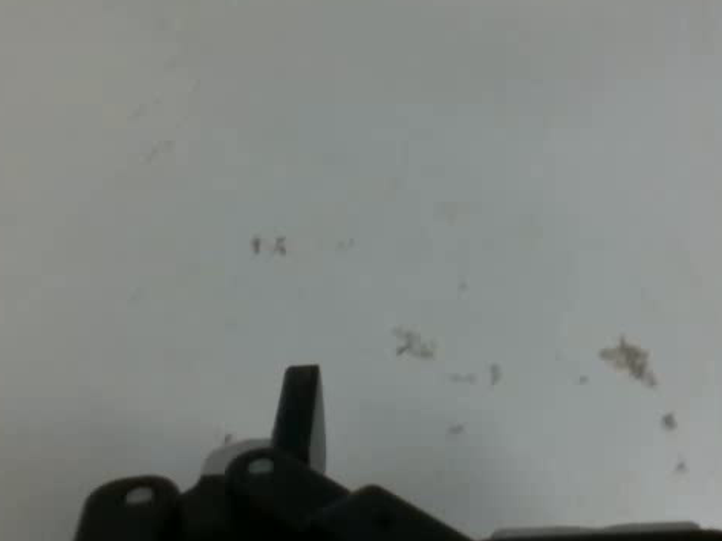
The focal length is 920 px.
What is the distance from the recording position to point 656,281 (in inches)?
12.95

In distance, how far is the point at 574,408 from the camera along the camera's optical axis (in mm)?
317

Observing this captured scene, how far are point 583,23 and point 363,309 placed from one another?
0.473ft

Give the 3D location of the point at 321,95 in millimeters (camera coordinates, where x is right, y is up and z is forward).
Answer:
(-15, 69, 363)

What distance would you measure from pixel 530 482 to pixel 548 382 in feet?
0.113

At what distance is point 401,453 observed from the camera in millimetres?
314

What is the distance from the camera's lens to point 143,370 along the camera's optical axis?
0.324 meters

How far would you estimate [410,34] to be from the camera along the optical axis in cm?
36.9

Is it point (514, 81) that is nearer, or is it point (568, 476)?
point (568, 476)

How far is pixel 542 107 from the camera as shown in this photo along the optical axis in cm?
35.2

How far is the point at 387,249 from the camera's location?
33.7 cm

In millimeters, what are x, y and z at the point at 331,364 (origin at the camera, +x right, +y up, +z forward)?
(-10, -33, 323)

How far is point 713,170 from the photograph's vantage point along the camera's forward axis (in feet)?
1.121

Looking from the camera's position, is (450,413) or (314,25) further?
(314,25)

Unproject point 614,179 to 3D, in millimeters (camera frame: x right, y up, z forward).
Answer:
(94, 34, 342)

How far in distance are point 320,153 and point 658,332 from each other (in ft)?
0.457

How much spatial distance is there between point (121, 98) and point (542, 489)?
216 mm

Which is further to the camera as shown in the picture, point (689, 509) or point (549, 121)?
point (549, 121)

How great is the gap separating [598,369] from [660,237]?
0.179 ft

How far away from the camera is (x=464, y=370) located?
32.2 centimetres

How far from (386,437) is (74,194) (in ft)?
0.495
